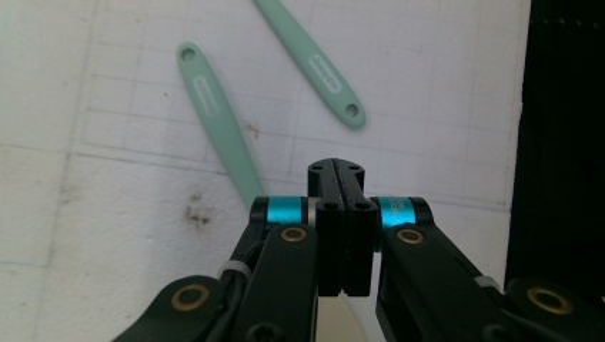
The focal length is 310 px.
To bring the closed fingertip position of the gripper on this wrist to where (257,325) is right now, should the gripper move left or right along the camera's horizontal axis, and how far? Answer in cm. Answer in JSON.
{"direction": "left", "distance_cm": 1.6}

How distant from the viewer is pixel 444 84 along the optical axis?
0.173 metres

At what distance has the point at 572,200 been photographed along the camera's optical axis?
0.288 metres

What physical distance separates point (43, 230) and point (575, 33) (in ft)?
1.466

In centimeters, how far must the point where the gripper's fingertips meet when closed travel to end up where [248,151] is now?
7.3

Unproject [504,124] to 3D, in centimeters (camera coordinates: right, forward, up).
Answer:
(11.2, 17.1, 2.6)

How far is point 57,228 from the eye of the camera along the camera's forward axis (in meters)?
0.170

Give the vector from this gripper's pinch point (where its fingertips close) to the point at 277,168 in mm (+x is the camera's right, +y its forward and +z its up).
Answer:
(-24, 57, 8)

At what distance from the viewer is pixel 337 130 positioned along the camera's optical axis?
172 mm

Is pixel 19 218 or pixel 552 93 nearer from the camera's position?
pixel 19 218

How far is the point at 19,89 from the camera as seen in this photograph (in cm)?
17.6

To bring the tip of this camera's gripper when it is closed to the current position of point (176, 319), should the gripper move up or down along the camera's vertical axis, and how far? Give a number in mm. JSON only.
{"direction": "down", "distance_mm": 16}

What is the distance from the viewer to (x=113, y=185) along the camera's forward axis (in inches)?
6.75

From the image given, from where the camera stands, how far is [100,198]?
171mm

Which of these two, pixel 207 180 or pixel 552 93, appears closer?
pixel 207 180

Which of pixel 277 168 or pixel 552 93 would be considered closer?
pixel 277 168

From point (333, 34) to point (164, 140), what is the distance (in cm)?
11.2

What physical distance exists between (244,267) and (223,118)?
120 millimetres

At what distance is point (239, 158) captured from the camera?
0.169m

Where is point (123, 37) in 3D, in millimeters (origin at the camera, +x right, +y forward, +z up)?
(-103, 177, 76)

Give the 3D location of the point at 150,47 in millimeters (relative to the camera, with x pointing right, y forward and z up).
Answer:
(-87, 176, 70)

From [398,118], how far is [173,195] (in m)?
0.132

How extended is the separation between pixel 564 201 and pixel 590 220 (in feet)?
0.101

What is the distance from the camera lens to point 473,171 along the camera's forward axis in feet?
0.557

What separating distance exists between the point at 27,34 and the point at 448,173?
0.825 feet
